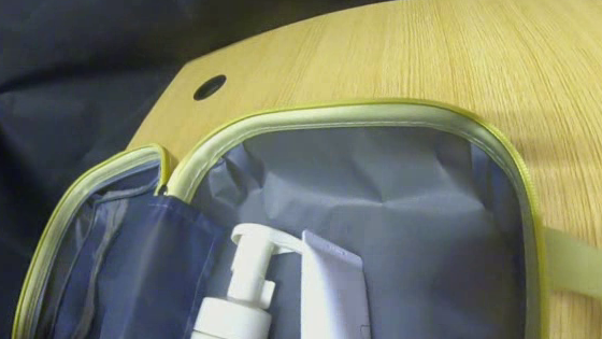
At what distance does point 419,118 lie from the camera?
16.8 centimetres

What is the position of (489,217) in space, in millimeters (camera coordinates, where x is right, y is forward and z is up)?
(102, 166, -26)

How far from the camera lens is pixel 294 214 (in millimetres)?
230

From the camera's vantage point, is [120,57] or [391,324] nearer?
[391,324]

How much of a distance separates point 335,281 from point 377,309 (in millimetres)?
31

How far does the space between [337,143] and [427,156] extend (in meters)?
0.05

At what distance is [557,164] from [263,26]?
43.0 cm

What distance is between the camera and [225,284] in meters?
0.20

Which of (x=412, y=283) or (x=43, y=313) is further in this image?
(x=43, y=313)

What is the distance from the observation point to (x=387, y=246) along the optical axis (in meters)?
0.19

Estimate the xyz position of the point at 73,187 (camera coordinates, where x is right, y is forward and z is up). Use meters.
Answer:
(-0.248, 0.320, -0.008)

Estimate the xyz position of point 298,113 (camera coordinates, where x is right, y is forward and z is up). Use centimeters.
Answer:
(-0.2, 20.3, 3.8)

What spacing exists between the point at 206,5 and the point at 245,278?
0.42 metres

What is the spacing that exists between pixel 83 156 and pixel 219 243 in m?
0.62

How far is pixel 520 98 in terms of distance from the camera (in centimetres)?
22.8

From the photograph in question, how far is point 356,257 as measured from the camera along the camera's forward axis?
190 mm

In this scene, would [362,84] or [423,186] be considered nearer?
[423,186]

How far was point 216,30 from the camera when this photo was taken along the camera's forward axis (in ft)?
1.58

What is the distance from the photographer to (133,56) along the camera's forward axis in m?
0.52

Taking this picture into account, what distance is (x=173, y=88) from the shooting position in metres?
0.52

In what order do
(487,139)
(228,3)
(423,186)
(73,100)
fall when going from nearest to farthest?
(487,139)
(423,186)
(228,3)
(73,100)

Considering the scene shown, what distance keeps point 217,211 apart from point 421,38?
0.28m

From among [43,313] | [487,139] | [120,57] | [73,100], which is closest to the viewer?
[487,139]
